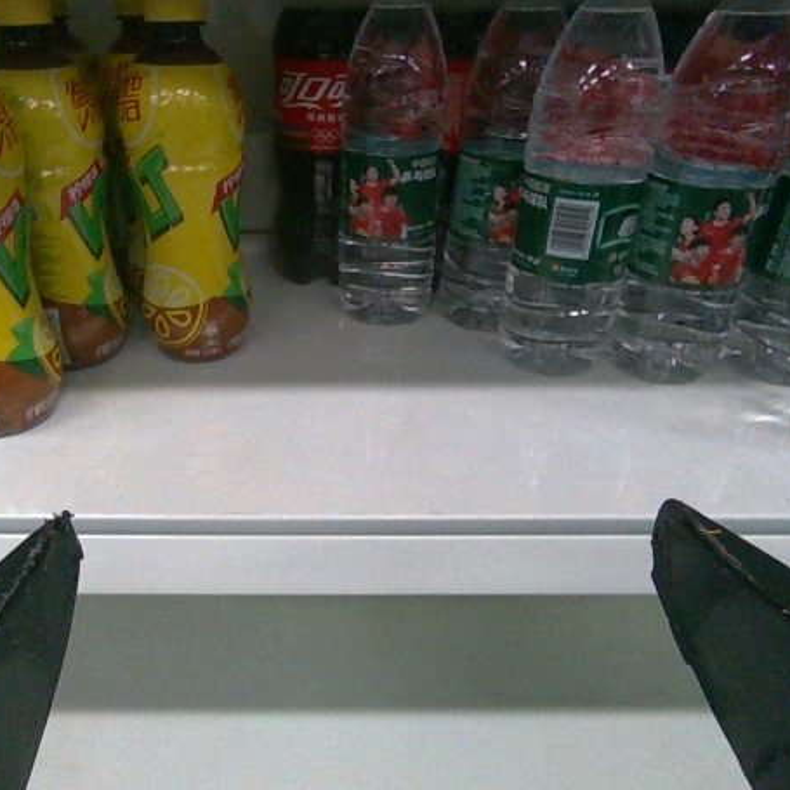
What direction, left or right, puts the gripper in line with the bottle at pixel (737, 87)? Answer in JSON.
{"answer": "right"}
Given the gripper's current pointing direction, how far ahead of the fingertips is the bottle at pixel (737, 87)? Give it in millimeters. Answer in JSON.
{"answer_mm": 286}
